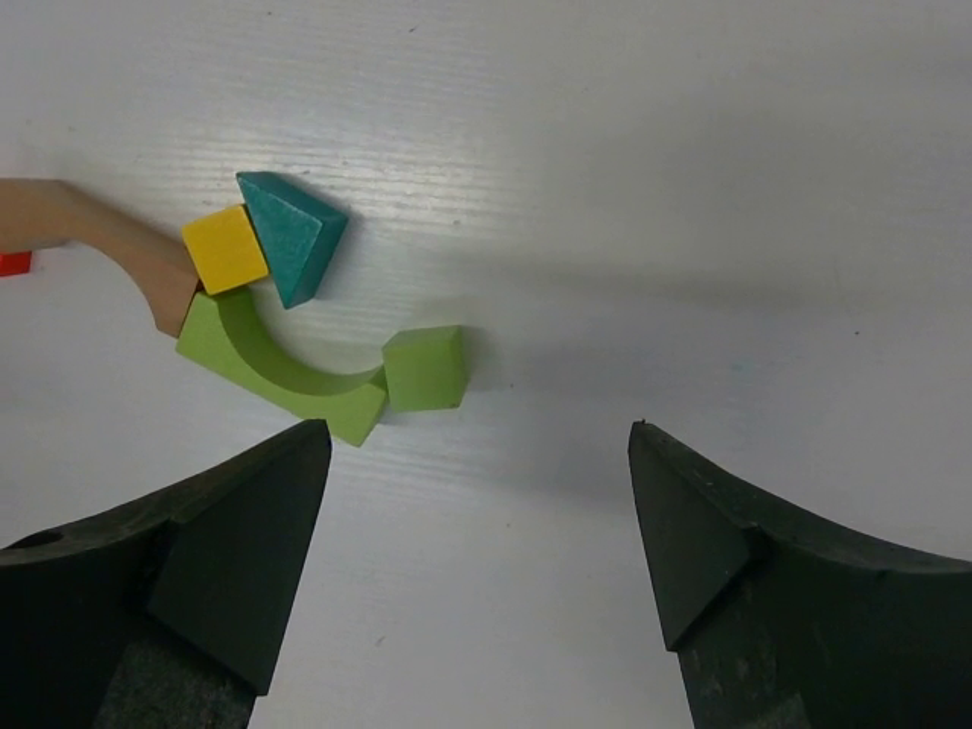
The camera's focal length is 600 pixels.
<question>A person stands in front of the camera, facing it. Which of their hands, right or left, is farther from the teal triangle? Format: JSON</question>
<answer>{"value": "left"}</answer>
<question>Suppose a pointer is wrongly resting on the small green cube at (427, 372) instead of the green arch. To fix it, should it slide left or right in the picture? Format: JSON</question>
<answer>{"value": "left"}</answer>
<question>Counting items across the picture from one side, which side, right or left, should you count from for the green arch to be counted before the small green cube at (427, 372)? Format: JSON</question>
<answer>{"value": "left"}</answer>
